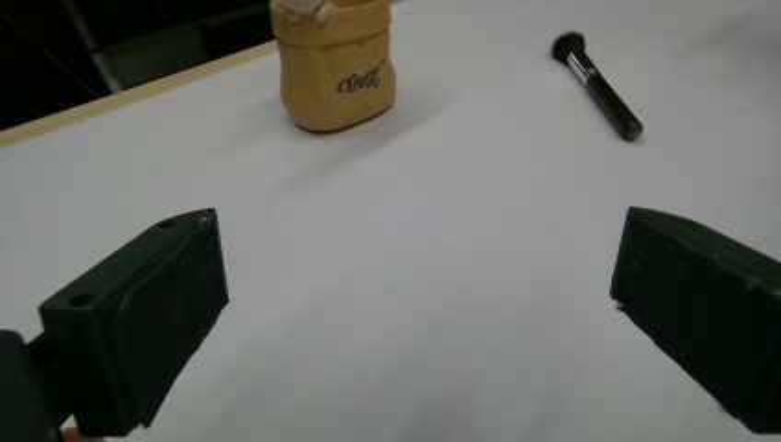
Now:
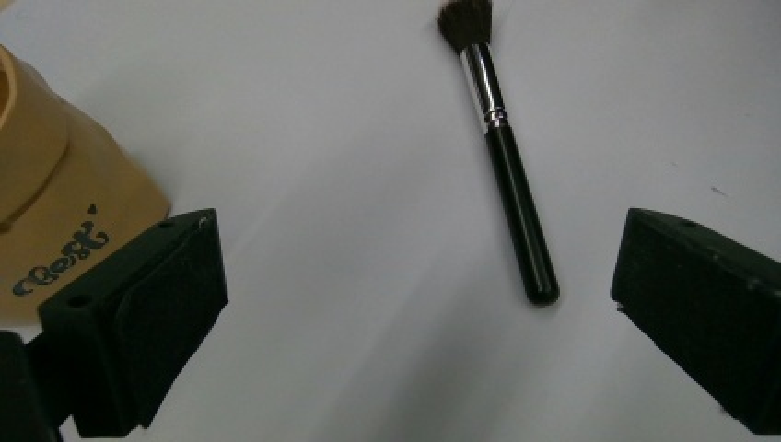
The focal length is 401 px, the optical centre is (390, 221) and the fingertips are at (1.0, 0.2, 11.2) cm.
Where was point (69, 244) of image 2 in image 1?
[368, 72]
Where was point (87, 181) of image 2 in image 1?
[385, 48]
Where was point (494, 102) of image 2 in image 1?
[589, 66]
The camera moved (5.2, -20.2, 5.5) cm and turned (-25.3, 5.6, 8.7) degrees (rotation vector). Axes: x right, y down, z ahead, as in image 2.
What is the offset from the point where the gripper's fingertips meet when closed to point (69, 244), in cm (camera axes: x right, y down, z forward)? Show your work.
In image 1: (368, 72)
Lens distortion: small
Without the rotation = (368, 72) rotated by (25.3, -5.6, -8.7) degrees = (266, -183)
Shift in y = -183 − 244 = -427 px
Pixels from centre = -183 − 221 = -404 px
Depth = (focal length × move down − pixels from centre × move ahead) ÷ shift = (401 × (-20.2) − (-404) × 5.5) ÷ (-427) = (-8100.2 − (-2222)) ÷ (-427) = -5878.2 ÷ (-427) = 13.8 cm
Right of the camera ≈ -11.2 cm
Down from the camera ≈ 0.8 cm
Offset = (right, down, depth) − fingertips = (-11.2, 0.8, 13.8) − (1.0, 0.2, 11.2) = (-12.2, 0.6, 2.6) cm
Between the fingers? no
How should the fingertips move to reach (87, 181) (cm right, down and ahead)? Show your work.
In image 1: (385, 48)
Lens distortion: small
Without the rotation = (385, 48) rotated by (25.3, -5.6, -8.7) degrees = (281, -230)
Shift in y = -230 − 181 = -411 px
Pixels from centre = -230 − 221 = -451 px
Depth = (focal length × move down − pixels from centre × move ahead) ÷ shift = (401 × (-20.2) − (-451) × 5.5) ÷ (-411) = (-8100.2 − (-2480.5)) ÷ (-411) = -5619.7 ÷ (-411) = 13.7 cm
Right of the camera ≈ -10.5 cm
Down from the camera ≈ -1.4 cm
Offset = (right, down, depth) − fingertips = (-10.5, -1.4, 13.7) − (1.0, 0.2, 11.2) = (-11.5, -1.6, 2.5) cm
Between the fingers? no
